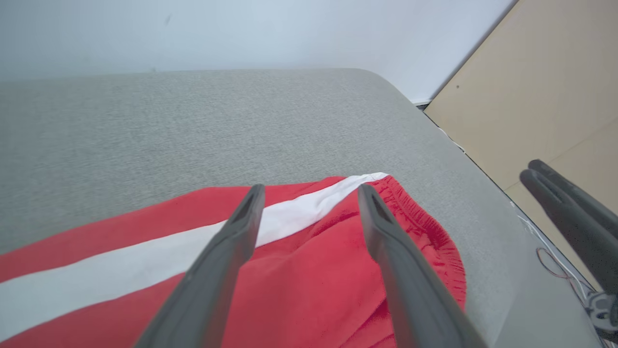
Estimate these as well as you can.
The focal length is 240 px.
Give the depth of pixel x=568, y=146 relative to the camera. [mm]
824 mm
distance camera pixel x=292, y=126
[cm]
29.1 cm
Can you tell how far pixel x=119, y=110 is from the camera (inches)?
8.6 in
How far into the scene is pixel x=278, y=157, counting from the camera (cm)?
24.8 cm
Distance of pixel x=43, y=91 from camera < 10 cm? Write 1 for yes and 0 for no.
0
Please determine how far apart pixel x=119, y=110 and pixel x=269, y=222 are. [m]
0.180 m
